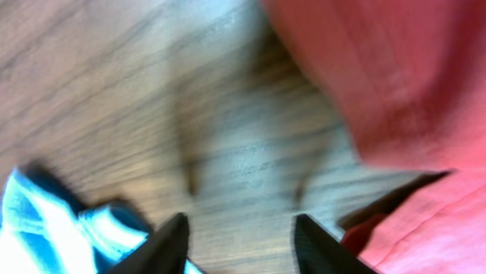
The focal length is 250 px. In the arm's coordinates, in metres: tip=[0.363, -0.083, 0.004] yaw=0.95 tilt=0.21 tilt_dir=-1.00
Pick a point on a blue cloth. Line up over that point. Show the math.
Blue cloth: at (61, 240)
Spot straight below the gripper: (242, 205)
Gap right in the image ~ -0.089 m
Gap up in the image ~ -0.029 m
Image right, in the arm's axes = (cos(yaw), sin(yaw)) = (cos(0.95), sin(0.95)) = (0.582, 0.813)
Image up, in the arm's axes = (-sin(yaw), cos(yaw)) = (-0.813, 0.582)
Move = gap right * image right + gap up * image up = -0.089 * (0.582, 0.813) + (-0.029) * (-0.813, 0.582) = (-0.028, -0.089) m
Target = tip + move = (0.363, -0.083) + (-0.028, -0.089) = (0.335, -0.172) m
Length of the move = sqrt((-0.028)**2 + (-0.089)**2) = 0.093 m
Lined up before the move (within 0.02 m)? 0.093 >= 0.02, so no
